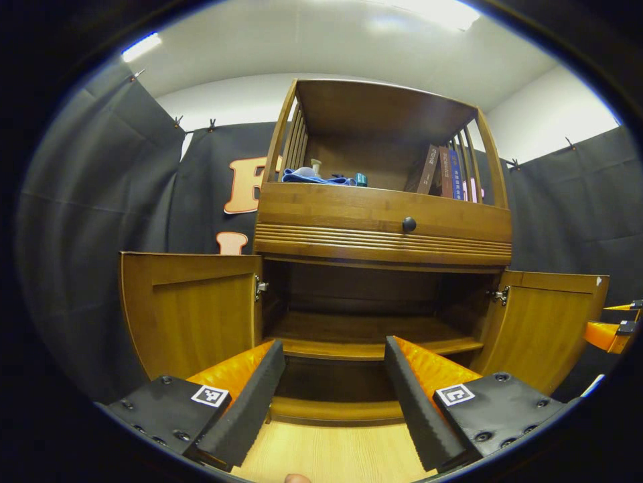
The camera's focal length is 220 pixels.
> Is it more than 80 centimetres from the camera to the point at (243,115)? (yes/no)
Yes
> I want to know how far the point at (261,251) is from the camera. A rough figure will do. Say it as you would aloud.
Forty centimetres
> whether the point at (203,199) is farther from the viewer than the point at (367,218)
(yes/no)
Yes
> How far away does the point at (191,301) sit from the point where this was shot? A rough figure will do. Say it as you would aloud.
Twenty-one centimetres
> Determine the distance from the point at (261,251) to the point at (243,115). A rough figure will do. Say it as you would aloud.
One hundred seventeen centimetres
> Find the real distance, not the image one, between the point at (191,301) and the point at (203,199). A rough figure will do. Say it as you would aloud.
Ninety-one centimetres
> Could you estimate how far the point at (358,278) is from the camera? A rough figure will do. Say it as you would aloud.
Seventy-three centimetres
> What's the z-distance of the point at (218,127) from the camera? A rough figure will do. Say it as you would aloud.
One hundred centimetres
